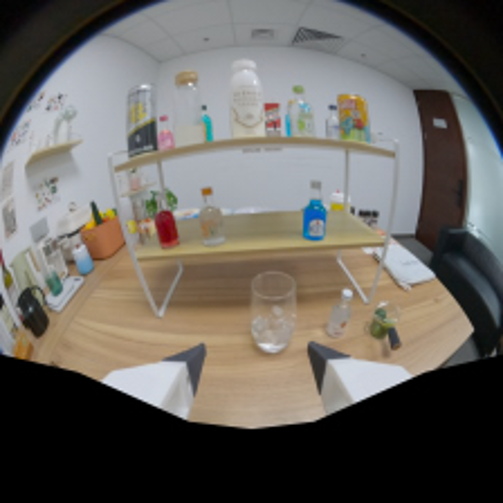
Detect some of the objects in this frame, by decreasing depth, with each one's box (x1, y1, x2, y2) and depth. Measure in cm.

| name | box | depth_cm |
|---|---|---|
| orange basket | [81, 218, 126, 258] | 63.4 |
| wooden two-tier shelf | [108, 137, 400, 317] | 36.6 |
| white bottle | [326, 106, 339, 139] | 31.5 |
| clear drinking glass | [252, 272, 296, 353] | 31.1 |
| red liquid bottle | [155, 195, 180, 249] | 31.1 |
| small clear bottle | [200, 186, 225, 247] | 30.4 |
| blue liquid bottle | [303, 180, 326, 240] | 30.1 |
| white bottle | [326, 290, 353, 337] | 29.7 |
| glass strainer with limes | [368, 301, 400, 339] | 28.5 |
| glass jar | [173, 72, 204, 148] | 24.1 |
| black beverage can | [126, 83, 157, 157] | 22.2 |
| yellow beverage can | [337, 94, 371, 144] | 21.5 |
| white bottle | [229, 61, 265, 137] | 21.4 |

